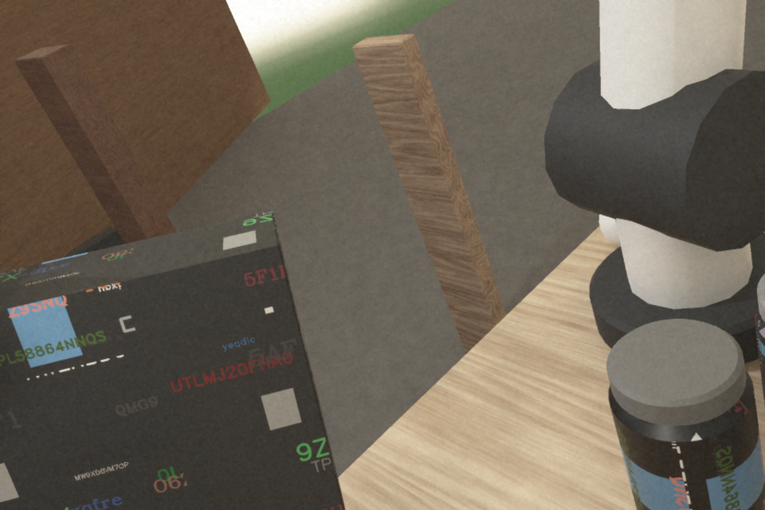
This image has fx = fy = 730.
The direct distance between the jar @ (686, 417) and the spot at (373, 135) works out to 368.6cm.
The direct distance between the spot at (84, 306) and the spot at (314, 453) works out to 11.7cm.
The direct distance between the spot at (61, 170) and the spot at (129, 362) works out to 339.4cm.
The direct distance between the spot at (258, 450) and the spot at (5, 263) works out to 308.8cm.
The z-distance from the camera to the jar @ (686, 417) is 30.1cm.
